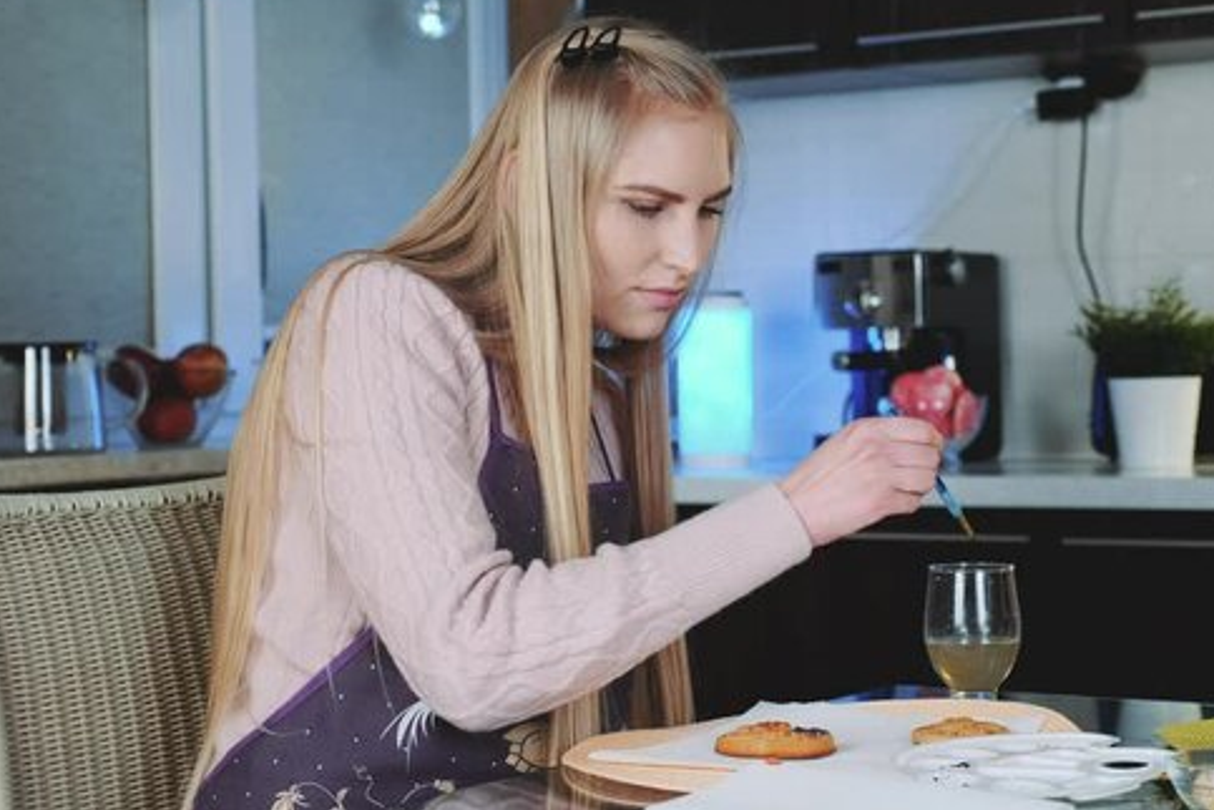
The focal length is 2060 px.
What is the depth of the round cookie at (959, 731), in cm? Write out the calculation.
Opposite edges: (910, 738), (1005, 726)
True size ≈ 6.7 cm
Apparent size = √((1005 − 910)² + (738 − 726)²) = 96 px
Distance = focal length × true size ÷ apparent size = 2060 × 6.7 ÷ 96 = 143.8 cm
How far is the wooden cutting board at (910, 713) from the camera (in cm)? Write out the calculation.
Opposite edges: (565, 775), (1067, 716)
True size ≈ 33.6 cm
Apparent size = √((1067 − 565)² + (775 − 716)²) = 505 px
Distance = focal length × true size ÷ apparent size = 2060 × 33.6 ÷ 505 = 137.1 cm
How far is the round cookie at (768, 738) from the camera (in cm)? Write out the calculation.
Opposite edges: (714, 742), (836, 742)
True size ≈ 8.2 cm
Apparent size = 836 − 714 = 122 px
Distance = focal length × true size ÷ apparent size = 2060 × 8.2 ÷ 122 = 138.5 cm
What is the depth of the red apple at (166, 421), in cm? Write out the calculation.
Opposite edges: (135, 422), (197, 422)
True size ≈ 9.6 cm
Apparent size = 197 − 135 = 62 px
Distance = focal length × true size ÷ apparent size = 2060 × 9.6 ÷ 62 = 319.0 cm
